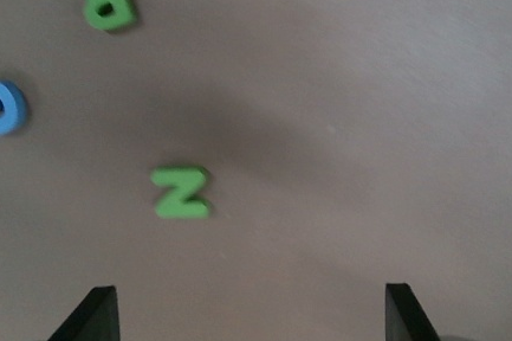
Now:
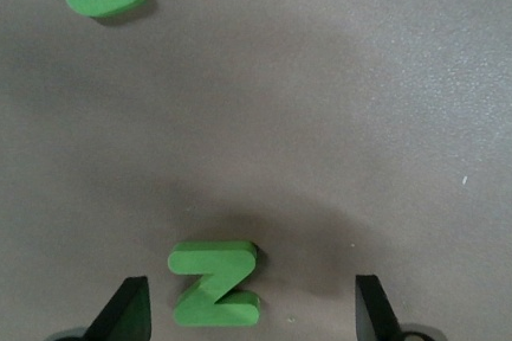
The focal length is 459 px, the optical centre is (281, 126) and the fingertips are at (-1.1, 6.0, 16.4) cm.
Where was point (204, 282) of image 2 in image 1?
[174, 191]
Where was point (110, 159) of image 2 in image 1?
[116, 115]
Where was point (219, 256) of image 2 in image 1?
[183, 175]
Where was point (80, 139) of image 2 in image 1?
[98, 103]
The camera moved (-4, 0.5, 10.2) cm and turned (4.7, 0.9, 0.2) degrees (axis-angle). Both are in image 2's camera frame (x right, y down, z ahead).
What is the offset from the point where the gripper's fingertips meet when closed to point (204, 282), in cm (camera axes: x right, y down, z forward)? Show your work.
Same point in image 1: (174, 191)
Lens distortion: small
Corrected for the turn = (174, 191) rotated by (-4.7, -0.9, -0.2) degrees = (165, 231)
Parallax in y = 231 − 282 = -51 px
Pixels from centre = 231 − 126 = 105 px
Depth = (focal length × move down − pixels from centre × move ahead) ÷ parallax = (459 × 0.5 − 105 × 10.2) ÷ (-51) = (229.5 − 1071) ÷ (-51) = -841.5 ÷ (-51) = 16.5 cm
Right of the camera = (x − centre x) × depth ÷ focal length = (204 − 281) × 16.5 ÷ 459 = -2.8 cm
Down from the camera = (y − centre y) × depth ÷ focal length = (282 − 126) × 16.5 ÷ 459 = 5.6 cm
Offset = (right, down, depth) − fingertips = (-2.8, 5.6, 16.5) − (-1.1, 6.0, 16.4) = (-1.7, -0.4, 0.1) cm
Between the fingers? yes
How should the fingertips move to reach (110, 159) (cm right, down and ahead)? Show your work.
Same point in image 1: (116, 115)
Lens distortion: small
Corrected for the turn = (116, 115) rotated by (-4.7, -0.9, -0.2) degrees = (108, 153)
Parallax in y = 153 − 159 = -6 px, too small to triangulate
Depth by eye ≈ 16.6 cm
Right of the camera = (x − centre x) × depth ÷ focal length = (110 − 281) × 16.6 ÷ 459 = -6.2 cm
Down from the camera = (y − centre y) × depth ÷ focal length = (159 − 126) × 16.6 ÷ 459 = 1.2 cm
Offset = (right, down, depth) − fingertips = (-6.2, 1.2, 16.6) − (-1.1, 6.0, 16.4) = (-5.1, -4.8, 0.2) cm
Between the fingers? no
